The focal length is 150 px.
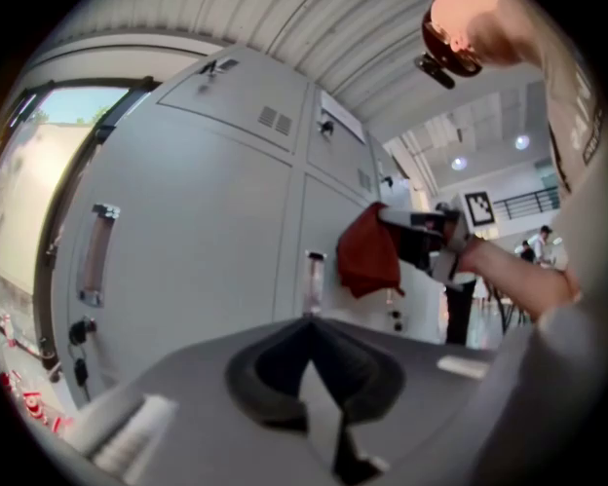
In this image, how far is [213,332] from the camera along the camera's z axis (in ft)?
0.46

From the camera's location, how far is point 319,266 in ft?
0.80

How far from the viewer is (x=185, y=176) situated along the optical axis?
5.81 inches

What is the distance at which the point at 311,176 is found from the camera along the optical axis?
0.896 ft

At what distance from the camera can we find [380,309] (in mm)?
342

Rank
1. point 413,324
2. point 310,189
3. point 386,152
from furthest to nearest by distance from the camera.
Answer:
point 386,152 > point 413,324 > point 310,189

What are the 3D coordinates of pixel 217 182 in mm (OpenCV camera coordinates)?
(-114, -80, 172)

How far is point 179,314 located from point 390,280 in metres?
0.27

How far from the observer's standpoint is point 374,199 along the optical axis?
0.42 metres

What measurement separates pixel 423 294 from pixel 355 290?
55.9cm

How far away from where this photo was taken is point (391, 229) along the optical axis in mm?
227

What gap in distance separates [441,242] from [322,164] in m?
0.27

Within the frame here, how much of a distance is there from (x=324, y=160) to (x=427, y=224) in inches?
9.79

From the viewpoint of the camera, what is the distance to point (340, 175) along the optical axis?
0.33 m

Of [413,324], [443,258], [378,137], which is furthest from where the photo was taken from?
[378,137]

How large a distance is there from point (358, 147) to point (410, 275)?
21.41 inches

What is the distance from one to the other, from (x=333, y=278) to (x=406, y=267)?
43.4 centimetres

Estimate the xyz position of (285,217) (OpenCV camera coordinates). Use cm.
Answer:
(-2.9, -3.9, 22.3)

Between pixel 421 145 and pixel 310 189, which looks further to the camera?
pixel 421 145

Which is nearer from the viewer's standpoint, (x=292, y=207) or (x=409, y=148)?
(x=292, y=207)

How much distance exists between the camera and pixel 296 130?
0.28 meters

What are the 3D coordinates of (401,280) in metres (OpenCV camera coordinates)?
(0.350, 0.136, 0.457)

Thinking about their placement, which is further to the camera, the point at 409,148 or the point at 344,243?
the point at 409,148
